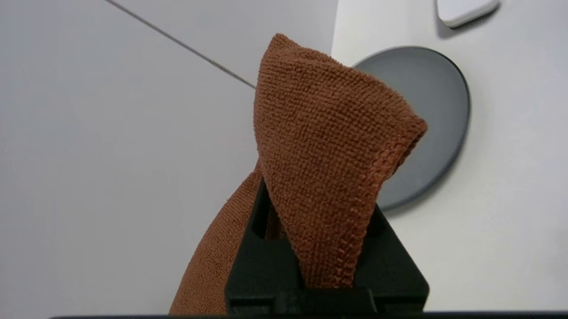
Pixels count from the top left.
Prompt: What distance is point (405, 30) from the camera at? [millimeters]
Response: Roughly 412 millimeters.

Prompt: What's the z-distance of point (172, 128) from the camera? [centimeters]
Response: 31.3 centimeters from the camera.

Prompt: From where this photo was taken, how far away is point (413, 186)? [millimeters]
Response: Roughly 329 millimeters.

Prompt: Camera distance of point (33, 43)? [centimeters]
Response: Around 23.9 centimeters.

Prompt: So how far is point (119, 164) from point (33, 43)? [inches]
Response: ~4.8 inches

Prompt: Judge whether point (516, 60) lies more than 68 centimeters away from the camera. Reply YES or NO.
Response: NO.

